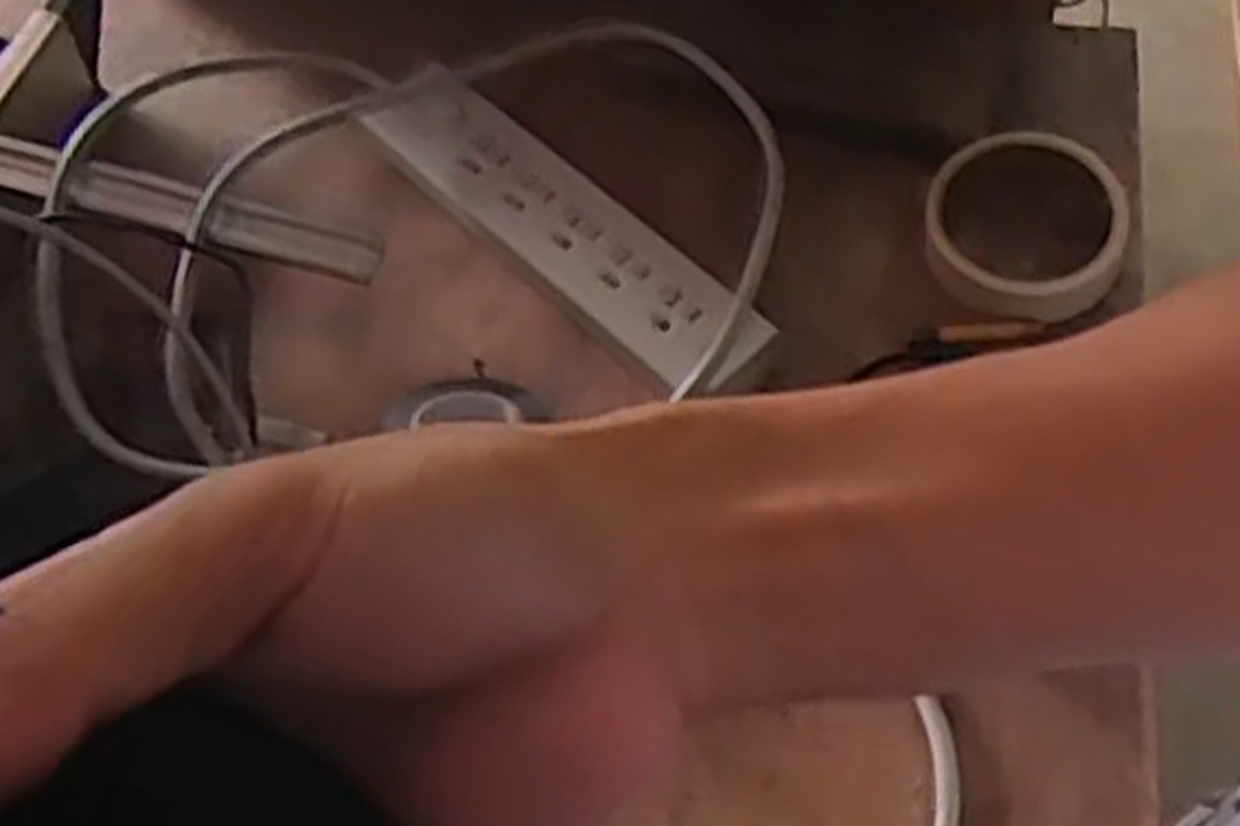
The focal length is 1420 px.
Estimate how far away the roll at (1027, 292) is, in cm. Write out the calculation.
Opposite edges: (922, 224), (1131, 224)
Physical span ≈ 9.3 cm
Span in the image = 1131 - 922 = 209 px
Depth = focal length · physical span / span in the image = 1420 · 9.3 / 209 = 63.2 cm
